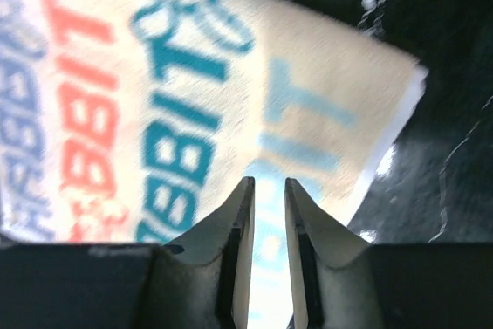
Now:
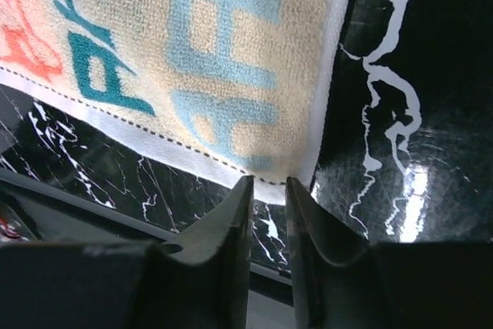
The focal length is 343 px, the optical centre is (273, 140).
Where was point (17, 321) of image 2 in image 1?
on the gripper
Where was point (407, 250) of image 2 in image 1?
on the gripper
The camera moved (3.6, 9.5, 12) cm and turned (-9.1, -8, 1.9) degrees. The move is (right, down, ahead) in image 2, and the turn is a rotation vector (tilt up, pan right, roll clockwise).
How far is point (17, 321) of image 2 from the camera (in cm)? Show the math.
Match in image 1: it moves with the camera, so can't triangulate
Estimated depth ≈ 3.0 cm
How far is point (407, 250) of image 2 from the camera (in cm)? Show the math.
Match in image 1: it moves with the camera, so can't triangulate
Estimated depth ≈ 3.7 cm
